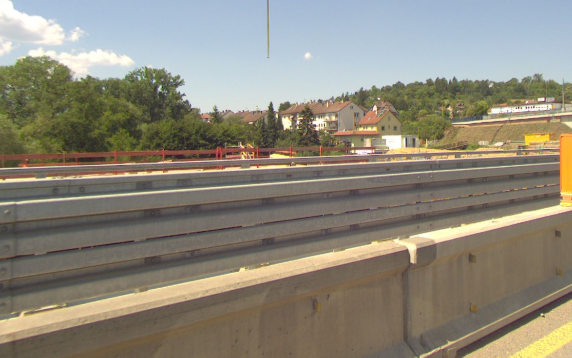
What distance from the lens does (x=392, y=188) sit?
16.4 feet

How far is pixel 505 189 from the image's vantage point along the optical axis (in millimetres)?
6188

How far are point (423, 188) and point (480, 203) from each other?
1.16 m

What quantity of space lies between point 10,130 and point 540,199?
5970 cm

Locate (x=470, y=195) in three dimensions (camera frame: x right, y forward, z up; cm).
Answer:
(221, 570, -19)

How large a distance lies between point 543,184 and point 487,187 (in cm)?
147

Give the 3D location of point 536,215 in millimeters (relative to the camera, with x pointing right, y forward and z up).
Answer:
(4304, 8177, -609)

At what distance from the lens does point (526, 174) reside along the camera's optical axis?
6596mm

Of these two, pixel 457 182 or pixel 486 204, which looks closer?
pixel 457 182

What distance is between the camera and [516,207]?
250 inches

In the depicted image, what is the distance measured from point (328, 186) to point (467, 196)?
2.22 metres

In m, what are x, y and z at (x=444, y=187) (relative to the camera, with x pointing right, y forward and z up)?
(1.80, 5.40, -0.09)

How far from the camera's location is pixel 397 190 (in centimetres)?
497

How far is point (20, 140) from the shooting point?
67.1m

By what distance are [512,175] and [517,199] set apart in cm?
35

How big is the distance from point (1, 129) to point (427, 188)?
208 ft

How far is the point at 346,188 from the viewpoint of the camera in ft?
15.0

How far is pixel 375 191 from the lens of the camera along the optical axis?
15.8ft

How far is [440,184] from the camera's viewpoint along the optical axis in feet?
17.9
